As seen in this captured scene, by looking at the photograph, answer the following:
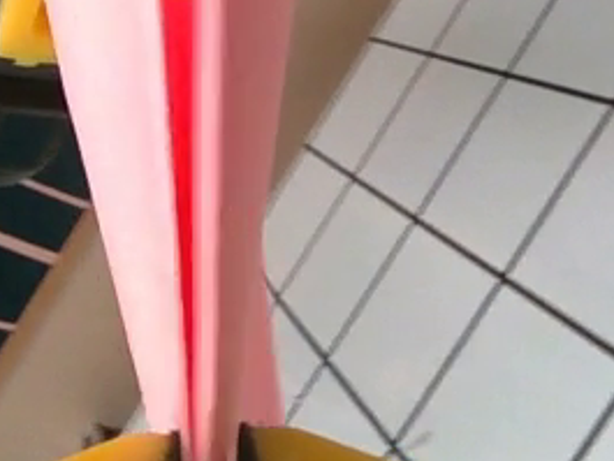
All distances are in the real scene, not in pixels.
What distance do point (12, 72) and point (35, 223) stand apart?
62.4 centimetres

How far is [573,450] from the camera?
1.262 ft

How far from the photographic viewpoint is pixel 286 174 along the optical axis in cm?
74.1

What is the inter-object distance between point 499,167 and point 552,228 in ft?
0.219

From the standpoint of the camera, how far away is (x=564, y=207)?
45.4 centimetres

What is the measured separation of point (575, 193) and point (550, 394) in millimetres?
100

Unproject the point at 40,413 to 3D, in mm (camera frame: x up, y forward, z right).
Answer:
(-161, 802, -235)

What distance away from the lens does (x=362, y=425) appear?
1.651 ft

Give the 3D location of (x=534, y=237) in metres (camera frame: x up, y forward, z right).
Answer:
(-0.002, 0.462, 0.108)

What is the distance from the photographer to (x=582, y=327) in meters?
0.411

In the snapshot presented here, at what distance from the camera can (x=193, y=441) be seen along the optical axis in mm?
83

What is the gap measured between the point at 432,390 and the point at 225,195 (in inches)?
16.05

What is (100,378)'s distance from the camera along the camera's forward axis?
805 mm

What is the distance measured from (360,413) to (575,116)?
7.55 inches

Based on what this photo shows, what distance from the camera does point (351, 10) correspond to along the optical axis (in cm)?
77.5

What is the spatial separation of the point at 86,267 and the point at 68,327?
57mm

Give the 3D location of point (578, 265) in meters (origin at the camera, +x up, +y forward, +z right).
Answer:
(-0.014, 0.428, 0.119)

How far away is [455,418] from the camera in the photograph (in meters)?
0.449
